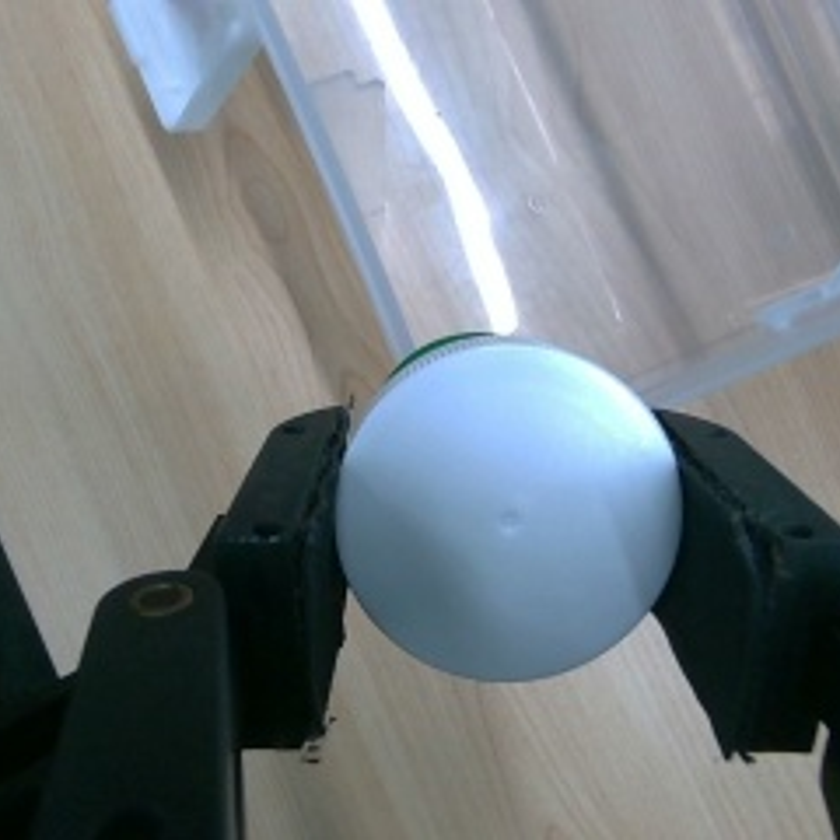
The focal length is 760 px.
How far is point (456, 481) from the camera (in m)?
0.085
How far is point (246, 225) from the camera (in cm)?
27.1
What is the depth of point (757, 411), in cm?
27.6
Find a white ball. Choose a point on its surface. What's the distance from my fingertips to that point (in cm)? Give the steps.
Where the fingertips would meet: at (489, 463), depth ≈ 11.2 cm
White ball: at (505, 533), depth ≈ 8.5 cm
Forward = object depth - fingertip depth = 8.5 - 11.2 = -2.7 cm
Right of the fingertips ≈ 0.0 cm
Down from the fingertips ≈ 0.6 cm
Total distance = sqrt(forward^2 + right^2 + down^2) = sqrt((-2.7)^2 + 0.0^2 + 0.6^2) = 2.8 cm
